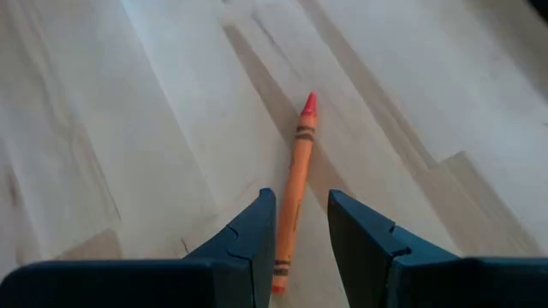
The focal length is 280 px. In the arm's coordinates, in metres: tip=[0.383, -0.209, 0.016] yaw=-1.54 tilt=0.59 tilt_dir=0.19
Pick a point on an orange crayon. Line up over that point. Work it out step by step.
Orange crayon: at (294, 185)
Where the gripper would land: (306, 203)
Offset right in the picture ≈ -0.005 m
Offset up in the picture ≈ 0.008 m
Picture right, in the arm's axes = (cos(yaw), sin(yaw)) = (cos(-1.54), sin(-1.54)) = (0.031, -1.000)
Picture up, in the arm's axes = (-sin(yaw), cos(yaw)) = (1.000, 0.031)
Move = offset right × picture right + offset up × picture up = -0.005 × (0.031, -1.000) + 0.008 × (1.000, 0.031) = (0.008, 0.005) m
New position = tip + move = (0.383, -0.209) + (0.008, 0.005) = (0.391, -0.204) m
Length of the move = √(0.008² + 0.005²) = 0.009 m
Lined up already (within 0.02 m)? 0.009 < 0.02, so yes
